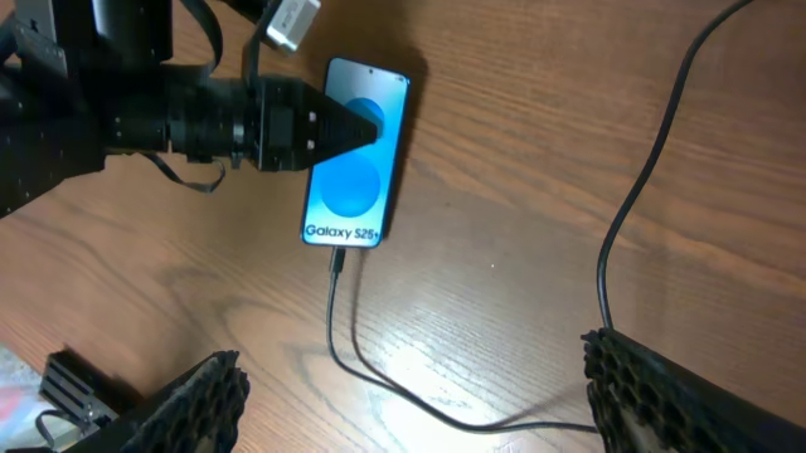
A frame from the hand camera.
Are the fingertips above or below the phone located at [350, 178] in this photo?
In the photo, the fingertips are below the phone located at [350, 178].
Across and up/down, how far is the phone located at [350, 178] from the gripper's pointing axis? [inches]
You'd move 1.7 in to the left and 1.6 in down.
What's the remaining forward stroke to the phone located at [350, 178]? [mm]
267 mm.
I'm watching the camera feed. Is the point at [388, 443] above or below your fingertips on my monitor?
The point at [388, 443] appears below the fingertips in the photo.
